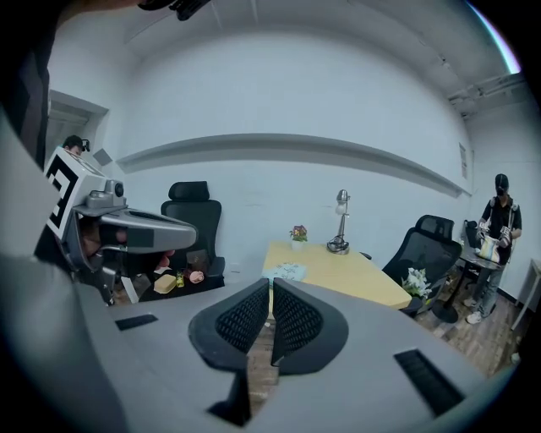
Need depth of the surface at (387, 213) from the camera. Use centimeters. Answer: About 100cm
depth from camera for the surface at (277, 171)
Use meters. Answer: About 0.99m
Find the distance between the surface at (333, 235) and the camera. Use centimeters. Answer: About 106cm
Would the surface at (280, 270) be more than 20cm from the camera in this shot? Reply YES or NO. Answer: YES
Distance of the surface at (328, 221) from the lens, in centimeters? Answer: About 104cm
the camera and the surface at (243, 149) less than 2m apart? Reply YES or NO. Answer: YES
